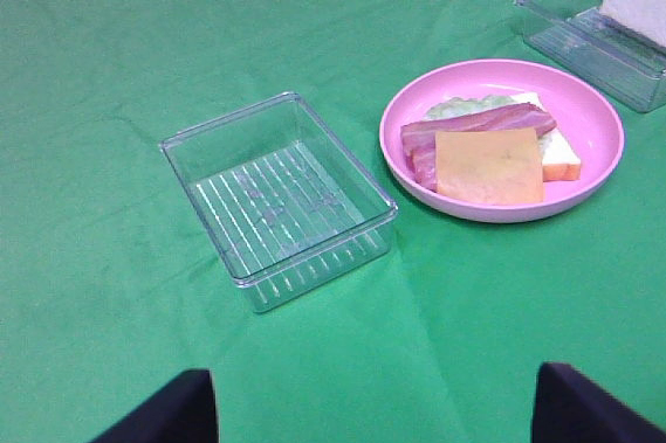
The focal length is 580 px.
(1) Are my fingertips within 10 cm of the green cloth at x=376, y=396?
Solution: no
